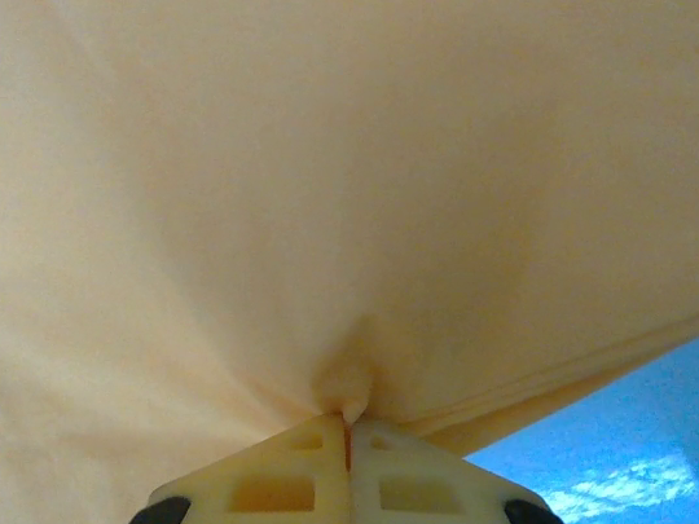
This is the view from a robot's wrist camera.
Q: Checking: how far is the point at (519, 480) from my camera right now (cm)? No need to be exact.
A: 11
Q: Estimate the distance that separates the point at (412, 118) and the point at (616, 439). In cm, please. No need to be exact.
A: 7
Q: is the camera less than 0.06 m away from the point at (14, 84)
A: no
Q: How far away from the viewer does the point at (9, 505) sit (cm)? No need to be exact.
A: 11
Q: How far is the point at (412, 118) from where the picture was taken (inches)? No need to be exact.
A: 3
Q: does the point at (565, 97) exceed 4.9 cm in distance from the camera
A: yes
